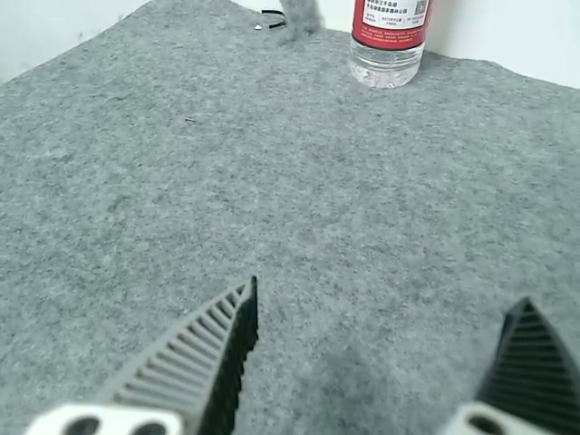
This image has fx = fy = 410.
Checking: how far is the spot at pixel (217, 109) from my camera right now in centimeters? No need to be exact. Reply in plain English. Close to 34 centimeters.
Camera distance of the spot at pixel (318, 112) in centimeters? No need to be exact. Reply in plain English. Around 33 centimeters.
Which lies at a shorter distance from the camera: the spot at pixel (483, 221) or the spot at pixel (533, 411)? Reply in plain English. Going with the spot at pixel (533, 411).
I need to know which is nearer the camera, the spot at pixel (556, 92) or the spot at pixel (81, 359). Reply in plain English. I'd say the spot at pixel (81, 359).
